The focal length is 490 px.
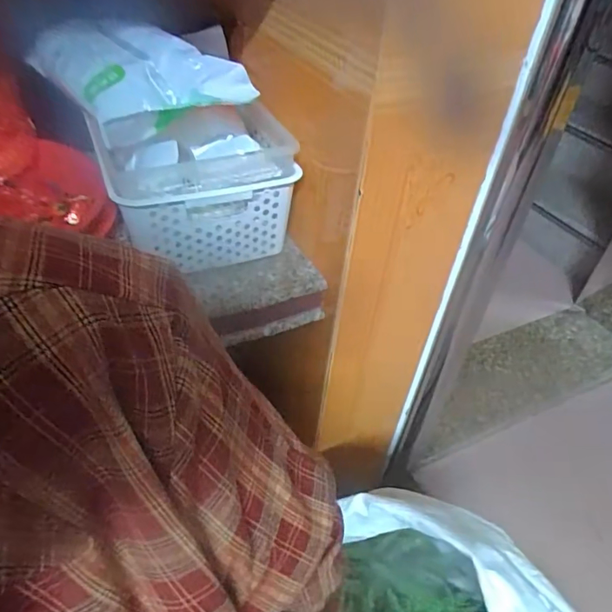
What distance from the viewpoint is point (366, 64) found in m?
0.417

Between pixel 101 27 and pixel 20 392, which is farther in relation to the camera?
pixel 101 27

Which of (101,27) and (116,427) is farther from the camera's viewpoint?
(101,27)

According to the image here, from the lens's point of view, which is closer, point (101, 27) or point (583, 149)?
point (101, 27)

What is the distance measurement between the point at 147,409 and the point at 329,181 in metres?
0.453

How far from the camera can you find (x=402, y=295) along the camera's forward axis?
63.8 cm

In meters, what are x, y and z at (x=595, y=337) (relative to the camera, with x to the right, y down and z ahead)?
(0.816, 0.090, 1.373)

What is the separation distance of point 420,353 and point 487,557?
0.282 meters

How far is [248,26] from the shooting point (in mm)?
602

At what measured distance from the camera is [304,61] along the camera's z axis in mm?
505

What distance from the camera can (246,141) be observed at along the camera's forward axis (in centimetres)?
51.9

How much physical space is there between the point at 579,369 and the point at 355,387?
84.2 centimetres

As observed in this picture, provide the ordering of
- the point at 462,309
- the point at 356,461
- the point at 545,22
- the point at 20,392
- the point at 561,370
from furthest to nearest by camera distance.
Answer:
the point at 561,370
the point at 356,461
the point at 462,309
the point at 545,22
the point at 20,392

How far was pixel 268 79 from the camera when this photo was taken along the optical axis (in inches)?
26.49

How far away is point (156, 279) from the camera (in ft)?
0.631

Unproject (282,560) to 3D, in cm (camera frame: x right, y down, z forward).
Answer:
(-1.3, 13.8, 26.4)

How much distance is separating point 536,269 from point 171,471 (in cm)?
162.9

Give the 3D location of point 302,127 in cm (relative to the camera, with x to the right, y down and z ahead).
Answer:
(-0.4, -20.0, 54.5)

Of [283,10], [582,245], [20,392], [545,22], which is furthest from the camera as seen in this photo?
[582,245]

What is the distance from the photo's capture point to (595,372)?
1285mm

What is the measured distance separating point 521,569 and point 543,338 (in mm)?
997

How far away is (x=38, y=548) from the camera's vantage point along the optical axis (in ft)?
0.526

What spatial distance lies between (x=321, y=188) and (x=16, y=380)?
1.599 ft
